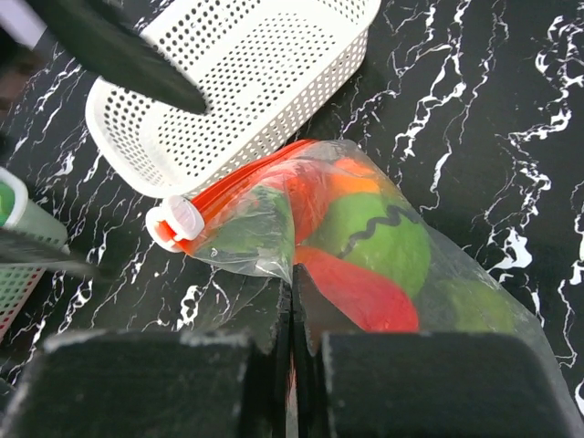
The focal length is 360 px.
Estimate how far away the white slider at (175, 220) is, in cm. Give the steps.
True size ~ 1.5 cm
Opposite edges: (153, 239), (193, 206)
Size in the image = sqrt((193 - 153)**2 + (239 - 206)**2) = 52 px
Depth = focal length * true size / size in the image = 360 * 1.5 / 52 = 10.4 cm
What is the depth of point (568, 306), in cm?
31.3
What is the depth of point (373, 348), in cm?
3.3
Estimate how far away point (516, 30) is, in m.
0.41
